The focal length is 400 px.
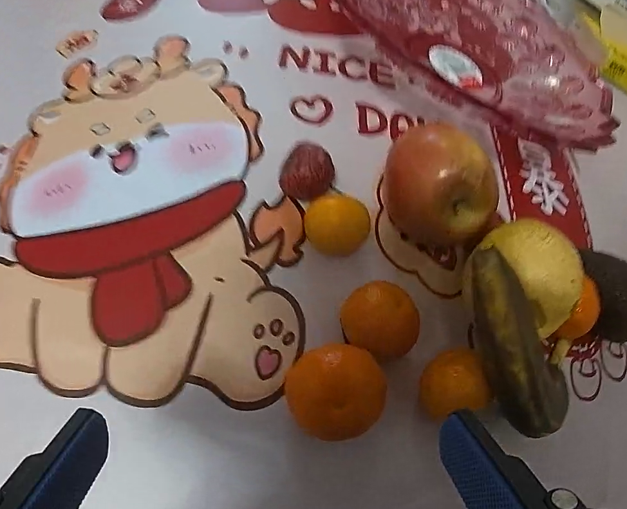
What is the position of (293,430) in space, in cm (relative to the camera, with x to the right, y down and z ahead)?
(-0.9, 8.7, 18.3)

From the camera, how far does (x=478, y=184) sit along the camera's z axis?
187 mm

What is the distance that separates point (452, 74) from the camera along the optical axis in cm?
31.0

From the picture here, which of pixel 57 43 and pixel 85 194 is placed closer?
pixel 85 194

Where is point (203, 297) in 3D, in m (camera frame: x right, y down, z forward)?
(-0.058, 0.022, 0.201)

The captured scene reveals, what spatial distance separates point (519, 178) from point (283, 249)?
0.202m

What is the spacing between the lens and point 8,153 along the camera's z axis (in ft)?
0.699

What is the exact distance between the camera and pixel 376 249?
9.10 inches

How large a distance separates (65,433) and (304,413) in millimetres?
105

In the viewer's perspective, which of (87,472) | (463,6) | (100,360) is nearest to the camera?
(87,472)

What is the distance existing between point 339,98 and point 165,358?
0.212 metres

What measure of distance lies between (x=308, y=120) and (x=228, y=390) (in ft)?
0.593

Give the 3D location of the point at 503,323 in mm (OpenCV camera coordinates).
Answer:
(79, 26, 148)

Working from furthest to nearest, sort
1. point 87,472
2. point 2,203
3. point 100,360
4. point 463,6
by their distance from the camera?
point 463,6, point 2,203, point 100,360, point 87,472

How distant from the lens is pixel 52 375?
168 millimetres

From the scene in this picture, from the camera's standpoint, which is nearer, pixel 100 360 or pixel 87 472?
pixel 87 472

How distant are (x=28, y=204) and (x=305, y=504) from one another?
24.1cm

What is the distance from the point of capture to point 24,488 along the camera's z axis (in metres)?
0.056

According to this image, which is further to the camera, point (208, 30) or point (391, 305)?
point (208, 30)

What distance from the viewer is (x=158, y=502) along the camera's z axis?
0.510ft

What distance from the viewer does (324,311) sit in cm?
21.1

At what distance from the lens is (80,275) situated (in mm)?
192

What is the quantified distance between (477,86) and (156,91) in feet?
0.879
